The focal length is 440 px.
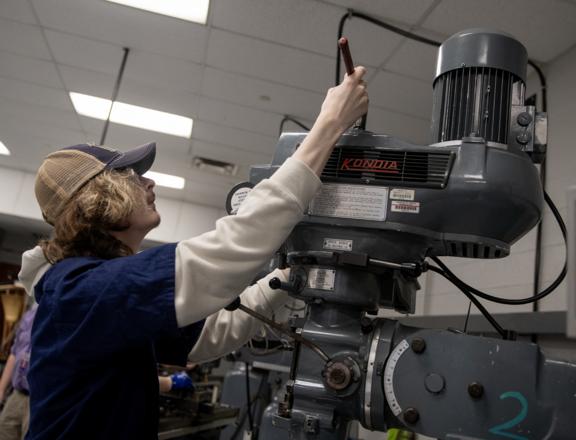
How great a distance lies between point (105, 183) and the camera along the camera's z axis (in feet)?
3.03

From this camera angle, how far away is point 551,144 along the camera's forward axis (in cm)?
240

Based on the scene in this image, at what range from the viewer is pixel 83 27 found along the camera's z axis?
2.71 m

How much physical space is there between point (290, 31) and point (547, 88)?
149 cm

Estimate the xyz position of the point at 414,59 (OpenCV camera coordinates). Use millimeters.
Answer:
(732, -925, 2537)

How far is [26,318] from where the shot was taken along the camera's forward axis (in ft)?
9.23

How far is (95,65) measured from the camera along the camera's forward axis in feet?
10.2

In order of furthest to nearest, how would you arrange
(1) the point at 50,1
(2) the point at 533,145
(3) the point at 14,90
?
(3) the point at 14,90
(1) the point at 50,1
(2) the point at 533,145

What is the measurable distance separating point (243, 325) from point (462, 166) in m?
0.60

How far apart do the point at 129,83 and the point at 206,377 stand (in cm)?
249

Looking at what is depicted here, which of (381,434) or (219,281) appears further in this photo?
(381,434)

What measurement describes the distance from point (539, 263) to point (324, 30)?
1.70 metres

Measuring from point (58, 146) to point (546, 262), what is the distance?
4.67 meters

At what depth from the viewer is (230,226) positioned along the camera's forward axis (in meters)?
0.66

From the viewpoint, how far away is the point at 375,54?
254 centimetres

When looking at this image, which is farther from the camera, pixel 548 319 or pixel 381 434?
pixel 381 434

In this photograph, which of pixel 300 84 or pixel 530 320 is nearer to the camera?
pixel 530 320

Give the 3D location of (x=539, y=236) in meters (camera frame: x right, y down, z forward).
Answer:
(1.32, 0.09, 2.31)

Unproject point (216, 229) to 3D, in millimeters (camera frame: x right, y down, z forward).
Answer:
(-115, 14, 704)

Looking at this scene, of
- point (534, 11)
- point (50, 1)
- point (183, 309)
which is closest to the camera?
point (183, 309)

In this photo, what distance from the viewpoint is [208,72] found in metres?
3.01

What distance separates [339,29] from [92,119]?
2.80m

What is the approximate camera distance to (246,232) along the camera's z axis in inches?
25.9
